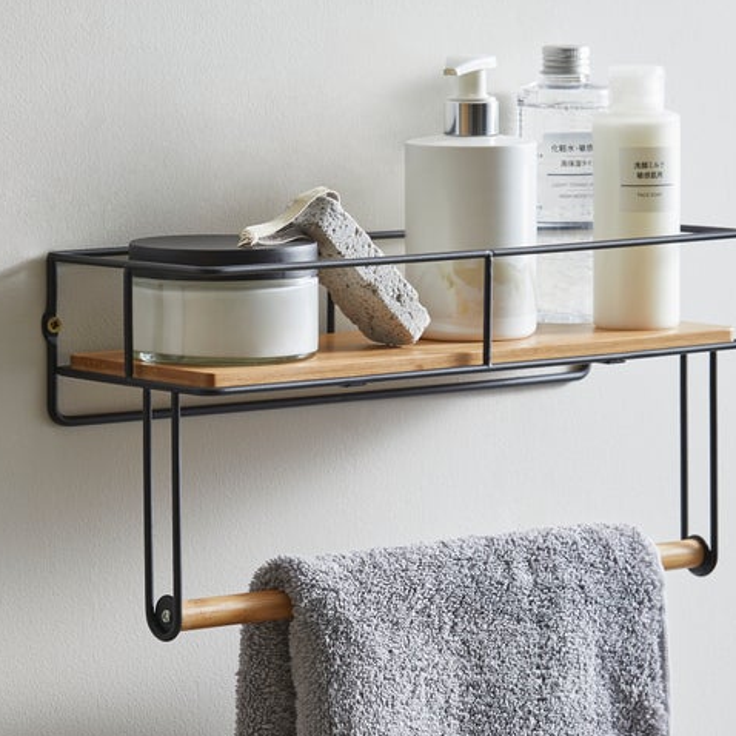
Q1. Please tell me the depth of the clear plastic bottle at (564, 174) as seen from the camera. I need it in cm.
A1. It's 154.8 centimetres away.

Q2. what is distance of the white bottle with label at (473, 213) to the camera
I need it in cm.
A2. Looks like 146.3 centimetres.

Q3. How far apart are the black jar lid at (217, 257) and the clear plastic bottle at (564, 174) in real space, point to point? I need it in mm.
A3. Estimated: 291 millimetres.

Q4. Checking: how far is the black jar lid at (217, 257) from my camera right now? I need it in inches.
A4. It's about 53.0 inches away.

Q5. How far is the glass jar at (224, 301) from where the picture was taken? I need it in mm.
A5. I'd estimate 1354 millimetres.

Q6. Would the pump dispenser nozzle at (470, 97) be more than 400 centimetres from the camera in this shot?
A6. No.

